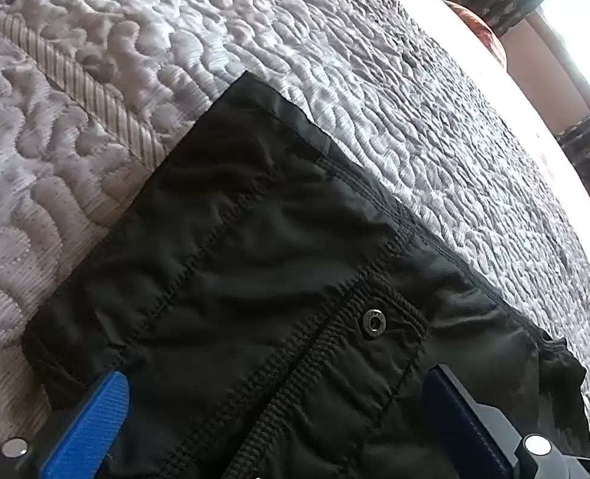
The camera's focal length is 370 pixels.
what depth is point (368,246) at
Approximately 16 cm
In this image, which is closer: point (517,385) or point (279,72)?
Point (517,385)
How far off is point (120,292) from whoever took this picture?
Approximately 11 cm
